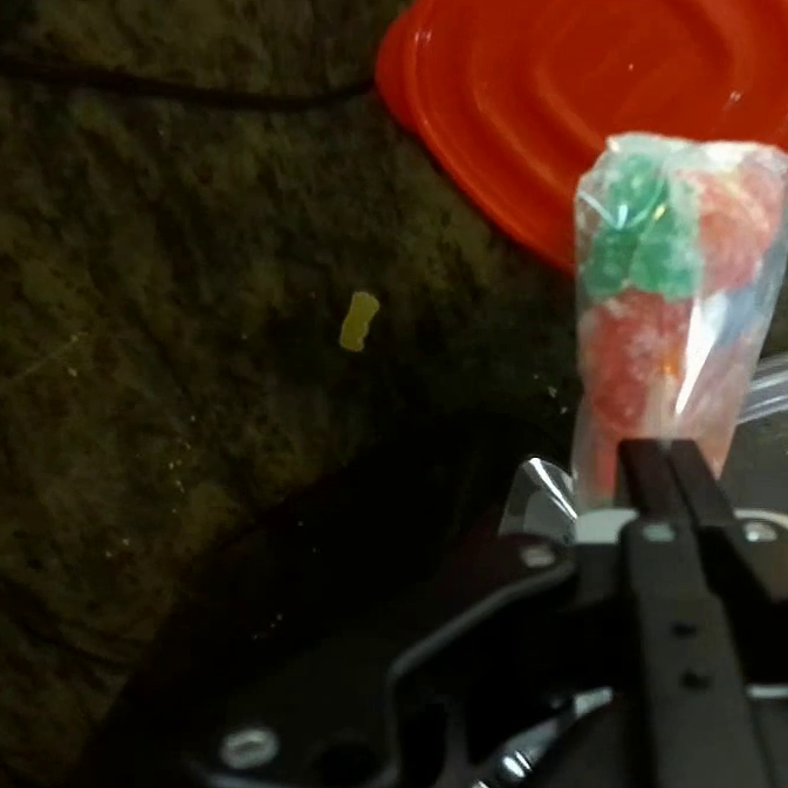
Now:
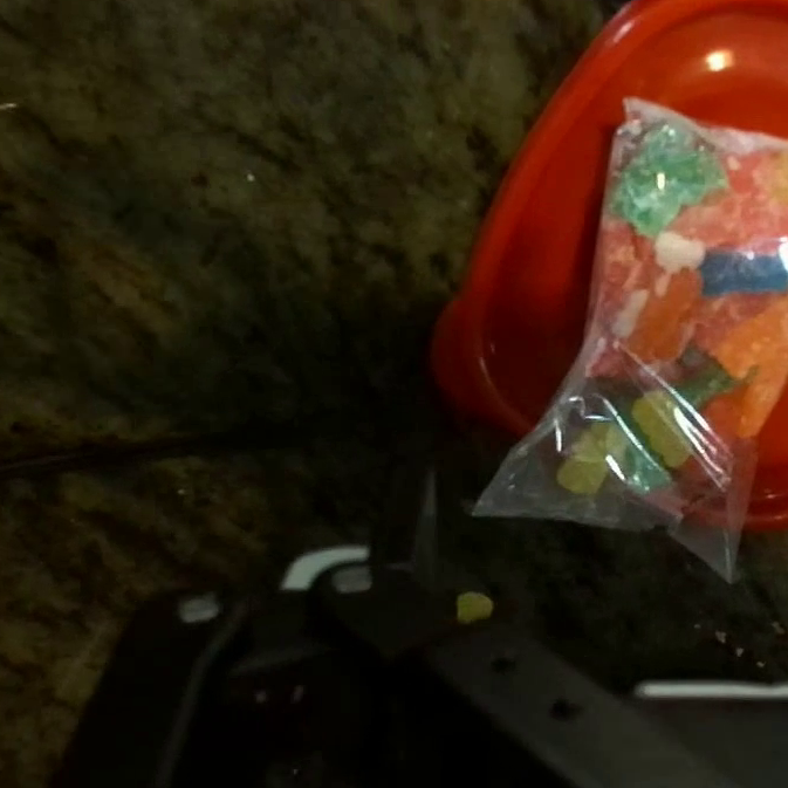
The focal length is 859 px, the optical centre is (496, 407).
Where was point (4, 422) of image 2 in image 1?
[40, 30]
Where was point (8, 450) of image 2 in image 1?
[38, 56]
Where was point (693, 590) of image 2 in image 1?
[539, 343]
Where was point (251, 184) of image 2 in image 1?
out of view
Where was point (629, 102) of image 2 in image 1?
out of view
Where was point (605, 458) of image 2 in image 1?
moved
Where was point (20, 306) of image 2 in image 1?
out of view
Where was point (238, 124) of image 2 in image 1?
out of view
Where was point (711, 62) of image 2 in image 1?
out of view
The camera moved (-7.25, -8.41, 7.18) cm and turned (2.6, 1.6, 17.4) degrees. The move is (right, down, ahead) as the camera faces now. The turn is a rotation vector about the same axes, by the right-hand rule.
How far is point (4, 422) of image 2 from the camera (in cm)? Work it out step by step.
Same point in image 1: (40, 30)
Lens distortion: small
With the camera's turn undone = (40, 30) rotated by (-2.6, -1.6, -17.4) degrees = (-71, 225)
Disparity in y = 225 − 422 = -197 px
Pixels from centre = 225 − 407 = -182 px
Depth = (focal length × move down − pixels from centre × move ahead) ÷ disparity = (859 × (-8.41) − (-182) × 7.18) ÷ (-197) = (-7224.19 − (-1306.76)) ÷ (-197) = -5917.43 ÷ (-197) = 30.0 cm
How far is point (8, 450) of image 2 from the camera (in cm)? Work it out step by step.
Same point in image 1: (38, 56)
Lens distortion: small
With the camera's turn undone = (38, 56) rotated by (-2.6, -1.6, -17.4) degrees = (-66, 251)
Disparity in y = 251 − 450 = -199 px
Pixels from centre = 251 − 407 = -156 px
Depth = (focal length × move down − pixels from centre × move ahead) ÷ disparity = (859 × (-8.41) − (-156) × 7.18) ÷ (-199) = (-7224.19 − (-1120.08)) ÷ (-199) = -6104.11 ÷ (-199) = 30.7 cm
